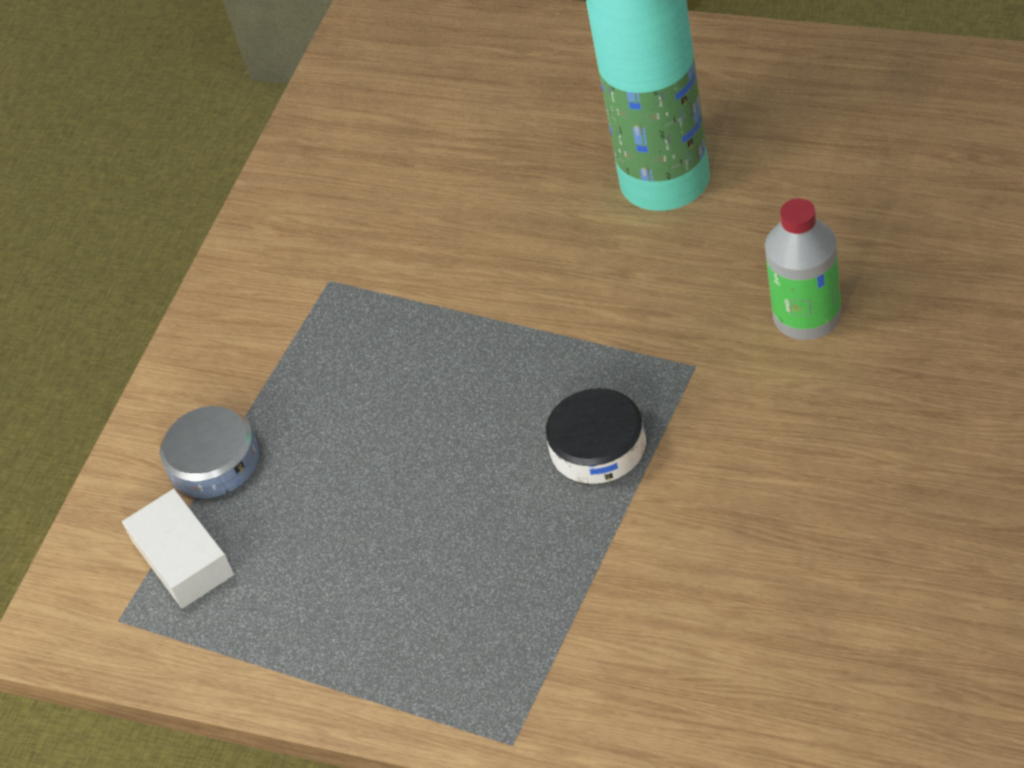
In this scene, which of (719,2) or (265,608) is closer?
(265,608)

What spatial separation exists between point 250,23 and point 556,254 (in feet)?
5.374

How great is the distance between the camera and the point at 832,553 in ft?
5.870

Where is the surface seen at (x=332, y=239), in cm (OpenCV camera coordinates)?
(-17.6, -14.2, 211.7)

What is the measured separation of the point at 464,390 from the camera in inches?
77.43

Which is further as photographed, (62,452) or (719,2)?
(719,2)

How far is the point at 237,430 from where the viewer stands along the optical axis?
193.5 centimetres

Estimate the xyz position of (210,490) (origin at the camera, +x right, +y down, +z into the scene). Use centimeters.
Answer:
(-26.8, 9.5, 192.3)

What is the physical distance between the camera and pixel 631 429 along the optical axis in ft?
6.107

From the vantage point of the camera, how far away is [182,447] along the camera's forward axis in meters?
1.933

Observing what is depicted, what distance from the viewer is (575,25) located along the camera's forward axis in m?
2.256

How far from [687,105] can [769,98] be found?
0.186 metres

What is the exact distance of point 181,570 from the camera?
6.064ft

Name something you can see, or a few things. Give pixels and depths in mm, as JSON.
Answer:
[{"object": "bottle", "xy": [803, 273], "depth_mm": 1869}, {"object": "can", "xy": [595, 436], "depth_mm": 1863}]

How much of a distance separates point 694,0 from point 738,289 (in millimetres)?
1688

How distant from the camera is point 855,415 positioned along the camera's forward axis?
187.5 cm

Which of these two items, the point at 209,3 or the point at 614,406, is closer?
the point at 614,406

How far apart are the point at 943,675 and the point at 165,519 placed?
0.678 meters
